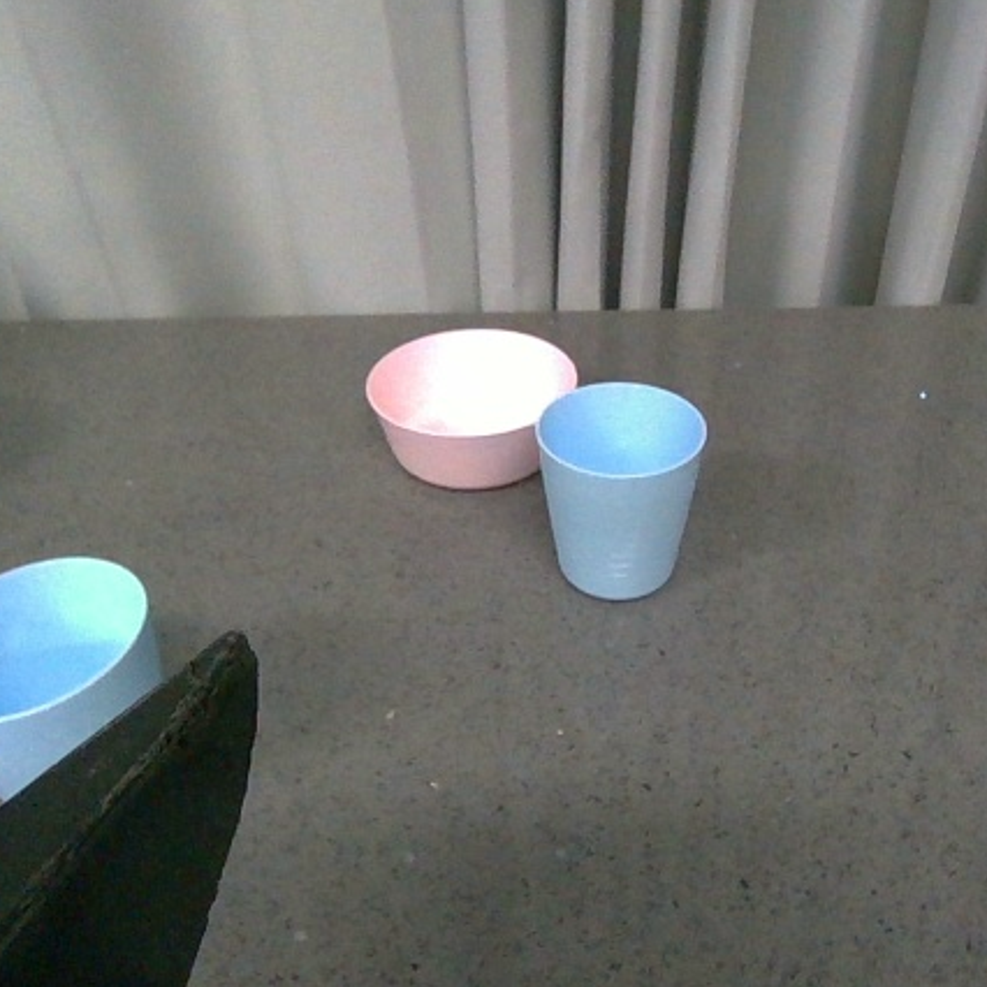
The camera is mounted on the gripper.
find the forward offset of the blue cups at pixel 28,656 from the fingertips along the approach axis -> 188 millimetres
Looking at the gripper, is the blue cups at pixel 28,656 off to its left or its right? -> left
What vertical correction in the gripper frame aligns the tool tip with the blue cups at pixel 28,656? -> down: 177 millimetres
